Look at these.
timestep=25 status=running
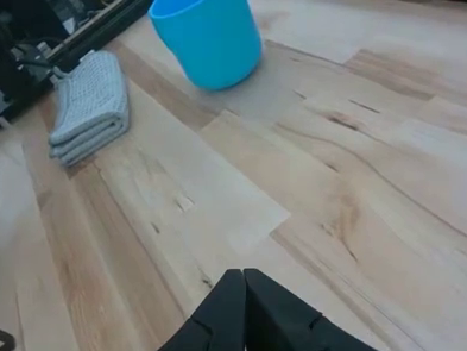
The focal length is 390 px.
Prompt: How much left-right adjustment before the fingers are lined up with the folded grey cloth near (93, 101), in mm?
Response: Left: 149 millimetres.

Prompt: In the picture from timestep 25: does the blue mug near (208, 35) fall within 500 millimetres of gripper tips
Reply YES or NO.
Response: YES.

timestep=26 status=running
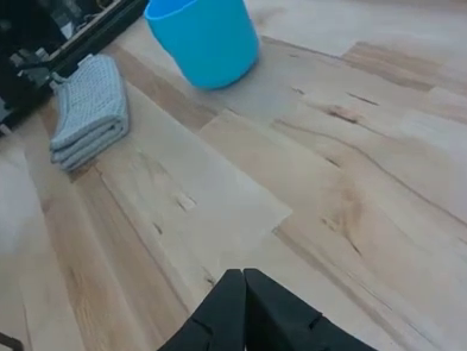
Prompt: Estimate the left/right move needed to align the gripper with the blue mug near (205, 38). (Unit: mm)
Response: Left: 10 millimetres.

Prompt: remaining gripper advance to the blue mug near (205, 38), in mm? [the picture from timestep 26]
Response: 280 millimetres.

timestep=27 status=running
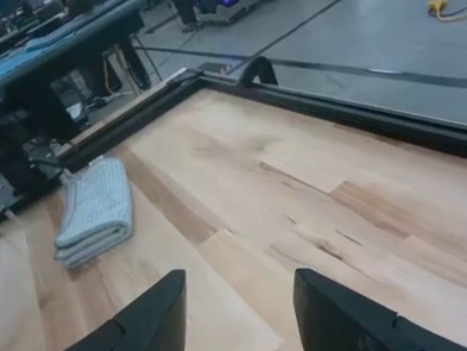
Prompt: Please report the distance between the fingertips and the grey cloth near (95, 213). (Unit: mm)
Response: 412 millimetres.

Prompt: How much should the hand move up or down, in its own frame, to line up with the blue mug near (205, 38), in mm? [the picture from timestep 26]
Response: Up: 84 millimetres.

